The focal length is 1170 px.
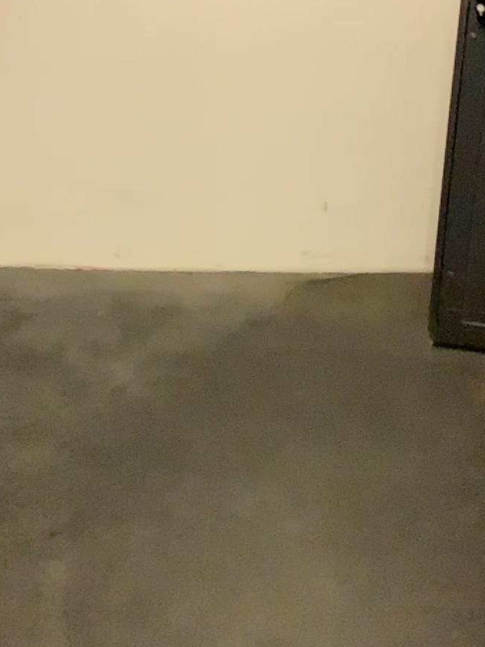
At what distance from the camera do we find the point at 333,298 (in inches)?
137

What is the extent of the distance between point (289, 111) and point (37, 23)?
77 cm

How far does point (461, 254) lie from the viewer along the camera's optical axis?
309cm

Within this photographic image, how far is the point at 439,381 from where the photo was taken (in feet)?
9.95

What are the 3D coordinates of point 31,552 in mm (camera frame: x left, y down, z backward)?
(433, 469, -2421)

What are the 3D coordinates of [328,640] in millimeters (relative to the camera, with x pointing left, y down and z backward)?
(-160, 589, -2194)

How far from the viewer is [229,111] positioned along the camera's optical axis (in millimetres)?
3418

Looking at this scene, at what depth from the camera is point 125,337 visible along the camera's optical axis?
326 cm

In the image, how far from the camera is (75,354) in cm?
317

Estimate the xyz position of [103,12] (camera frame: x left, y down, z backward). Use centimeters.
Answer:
(39, -88, -329)

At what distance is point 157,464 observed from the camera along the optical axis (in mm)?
2711

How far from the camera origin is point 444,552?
7.93ft

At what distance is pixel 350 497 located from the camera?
8.51 feet
